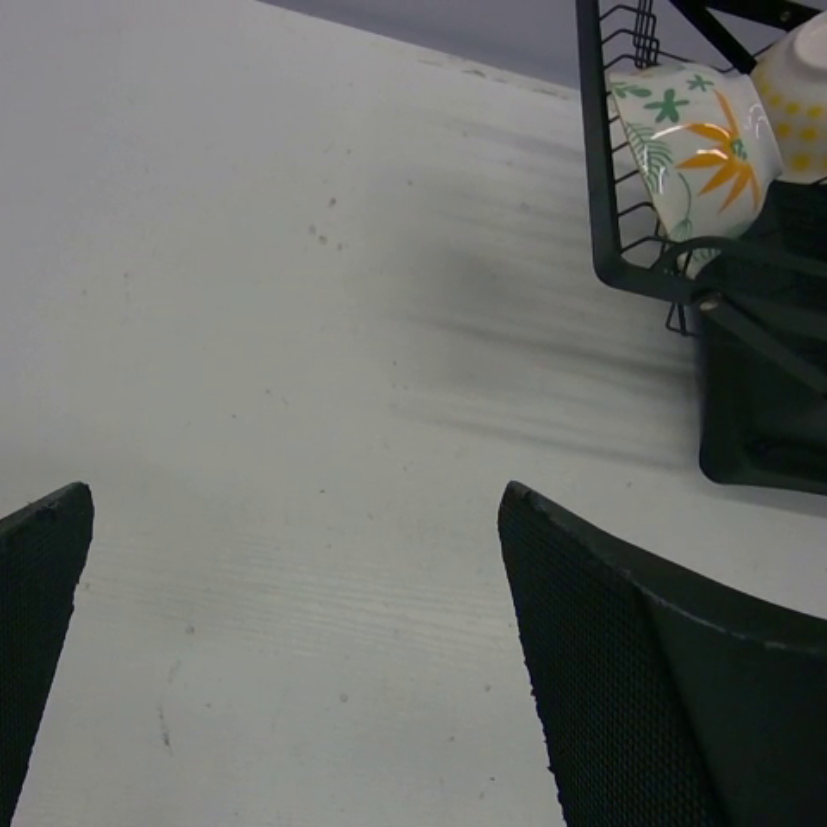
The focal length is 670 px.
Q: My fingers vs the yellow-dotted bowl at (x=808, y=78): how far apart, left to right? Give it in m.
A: The left/right displacement of the yellow-dotted bowl at (x=808, y=78) relative to the tool tip is 0.297 m to the right.
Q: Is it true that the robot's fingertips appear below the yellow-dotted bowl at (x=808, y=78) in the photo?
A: Yes.
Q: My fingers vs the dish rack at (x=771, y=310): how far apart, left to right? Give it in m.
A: The left/right displacement of the dish rack at (x=771, y=310) relative to the tool tip is 0.227 m to the right.
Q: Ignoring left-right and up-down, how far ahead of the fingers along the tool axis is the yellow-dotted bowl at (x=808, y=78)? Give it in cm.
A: The axial distance from the jaws to the yellow-dotted bowl at (x=808, y=78) is 33.0 cm.
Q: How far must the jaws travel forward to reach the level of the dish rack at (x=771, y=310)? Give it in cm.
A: Measured along the approach axis, the fingertips are short of the dish rack at (x=771, y=310) by 17.3 cm.
